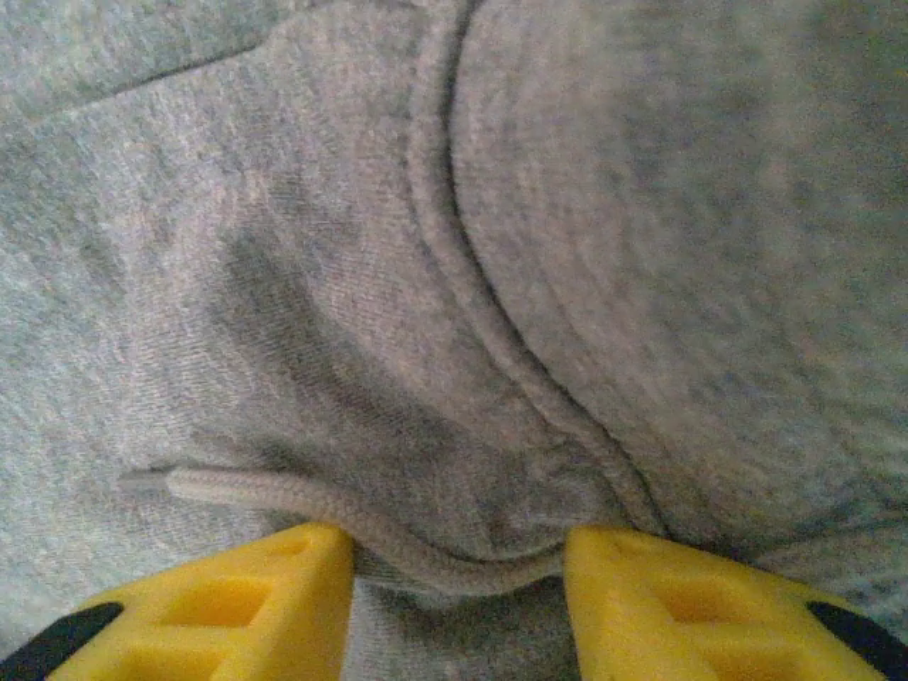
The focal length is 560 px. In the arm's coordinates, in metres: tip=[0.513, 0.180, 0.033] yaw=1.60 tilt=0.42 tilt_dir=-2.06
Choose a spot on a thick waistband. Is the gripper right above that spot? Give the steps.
Thick waistband: at (433, 170)
Where the gripper would land: (473, 527)
Offset right in the picture ≈ -0.006 m
Offset up in the picture ≈ 0.061 m
Picture right, in the arm's axes = (cos(yaw), sin(yaw)) = (cos(1.60), sin(1.60)) = (-0.029, 1.000)
Picture up, in the arm's axes = (-sin(yaw), cos(yaw)) = (-1.000, -0.029)
Move = offset right × picture right + offset up × picture up = -0.006 × (-0.029, 1.000) + 0.061 × (-1.000, -0.029) = (-0.061, -0.008) m
Goal = tip + move = (0.513, 0.180) + (-0.061, -0.008) = (0.452, 0.172) m
Distance to move = √((-0.061)² + (-0.008)²) = 0.062 m
Lined up (within 0.02 m)? 0.062 ≥ 0.02, so no
